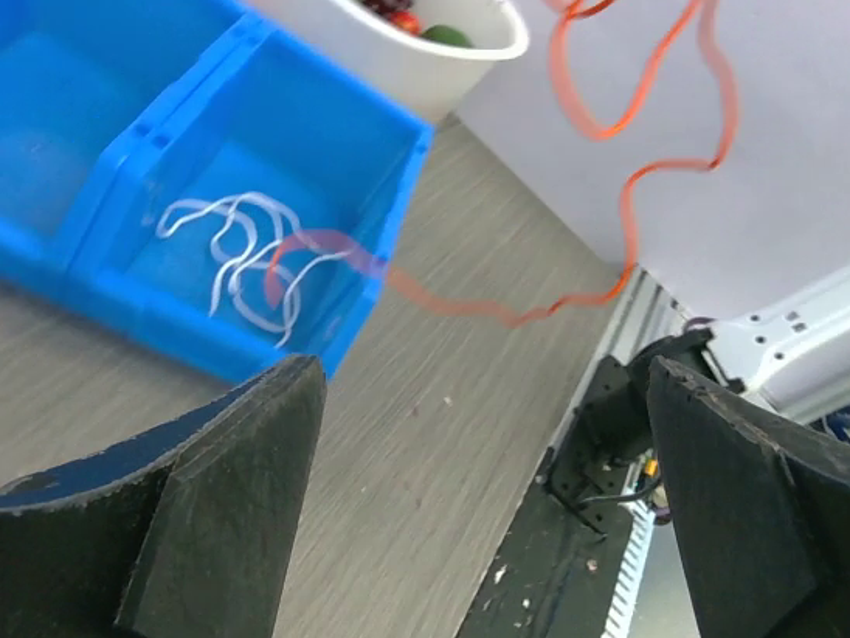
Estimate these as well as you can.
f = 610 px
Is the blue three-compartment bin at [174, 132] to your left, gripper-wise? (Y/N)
Y
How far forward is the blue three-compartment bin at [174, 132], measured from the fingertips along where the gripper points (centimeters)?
Estimated 21 centimeters.
